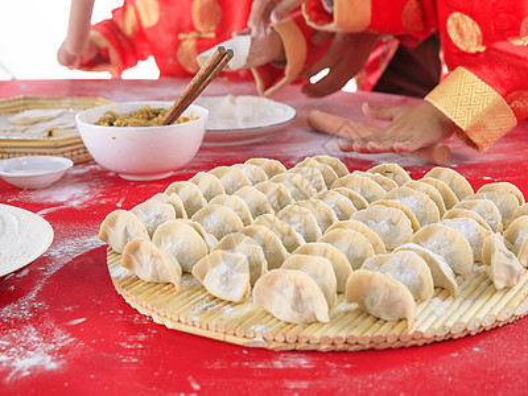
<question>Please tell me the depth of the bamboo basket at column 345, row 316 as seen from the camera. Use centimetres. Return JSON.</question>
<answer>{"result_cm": 92.5}</answer>
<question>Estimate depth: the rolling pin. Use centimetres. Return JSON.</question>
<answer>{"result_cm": 152.5}</answer>
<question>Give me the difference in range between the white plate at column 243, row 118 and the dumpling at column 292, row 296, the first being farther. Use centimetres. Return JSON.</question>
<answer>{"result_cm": 63.7}</answer>
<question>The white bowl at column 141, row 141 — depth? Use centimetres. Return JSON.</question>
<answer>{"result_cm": 125.8}</answer>
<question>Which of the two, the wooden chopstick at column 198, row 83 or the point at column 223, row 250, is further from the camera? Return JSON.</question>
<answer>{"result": "wooden chopstick at column 198, row 83"}</answer>
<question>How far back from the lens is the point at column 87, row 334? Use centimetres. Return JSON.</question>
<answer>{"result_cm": 93.1}</answer>
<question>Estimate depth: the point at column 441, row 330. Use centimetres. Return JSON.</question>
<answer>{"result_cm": 91.0}</answer>
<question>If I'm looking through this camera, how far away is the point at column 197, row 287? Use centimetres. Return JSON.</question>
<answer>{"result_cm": 97.5}</answer>
